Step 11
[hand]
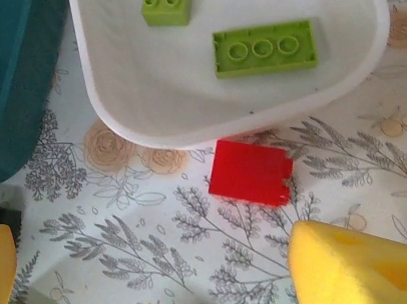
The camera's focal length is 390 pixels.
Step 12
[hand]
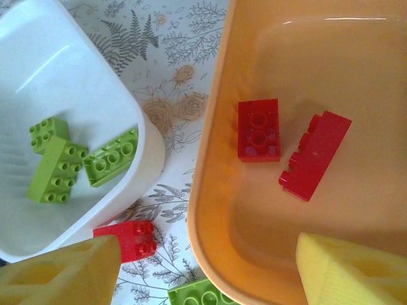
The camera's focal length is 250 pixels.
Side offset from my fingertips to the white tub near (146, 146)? 4.3 cm left to line up with the white tub near (146, 146).
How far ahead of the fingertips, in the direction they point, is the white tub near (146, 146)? I'd say 9.6 cm.
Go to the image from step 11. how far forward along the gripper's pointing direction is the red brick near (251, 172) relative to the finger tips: About 10.8 cm, forward only.
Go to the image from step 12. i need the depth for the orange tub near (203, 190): Its depth is about 16.2 cm.
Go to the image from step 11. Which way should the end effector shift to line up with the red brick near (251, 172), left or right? Confirmed: right.
